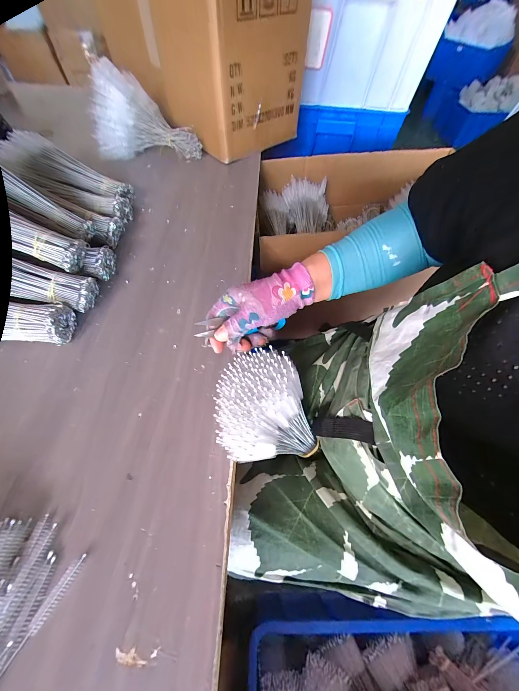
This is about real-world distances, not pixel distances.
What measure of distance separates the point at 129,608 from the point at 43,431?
0.641 ft

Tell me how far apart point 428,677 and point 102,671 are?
658mm

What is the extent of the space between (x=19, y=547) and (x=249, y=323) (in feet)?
0.973

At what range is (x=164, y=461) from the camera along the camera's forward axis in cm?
27.8

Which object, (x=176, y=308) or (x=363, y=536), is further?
(x=176, y=308)

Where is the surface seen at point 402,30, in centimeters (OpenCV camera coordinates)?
(30.0, -66.1, 54.1)

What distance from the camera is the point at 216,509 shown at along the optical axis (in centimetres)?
25.7

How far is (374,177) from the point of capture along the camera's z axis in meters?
0.709

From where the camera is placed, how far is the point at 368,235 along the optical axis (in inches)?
12.24

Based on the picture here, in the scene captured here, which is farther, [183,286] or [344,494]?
[183,286]

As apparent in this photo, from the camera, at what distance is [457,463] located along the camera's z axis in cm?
18.6

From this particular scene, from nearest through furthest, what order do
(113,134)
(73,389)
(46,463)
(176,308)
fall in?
(46,463) < (73,389) < (176,308) < (113,134)

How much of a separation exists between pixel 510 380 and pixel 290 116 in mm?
776

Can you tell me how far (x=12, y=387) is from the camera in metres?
0.310

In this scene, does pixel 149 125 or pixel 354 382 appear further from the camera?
pixel 149 125

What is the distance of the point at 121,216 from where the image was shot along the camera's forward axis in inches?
18.02

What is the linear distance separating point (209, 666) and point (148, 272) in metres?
0.457

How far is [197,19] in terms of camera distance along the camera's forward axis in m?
0.548

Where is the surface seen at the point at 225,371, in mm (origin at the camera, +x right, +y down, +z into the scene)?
(-39, 31, 302)

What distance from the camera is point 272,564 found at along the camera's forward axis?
314 millimetres

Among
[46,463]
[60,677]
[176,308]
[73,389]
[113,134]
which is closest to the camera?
[60,677]

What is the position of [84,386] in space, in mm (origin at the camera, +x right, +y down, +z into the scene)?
(-214, 51, 316)

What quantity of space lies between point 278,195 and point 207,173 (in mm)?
207
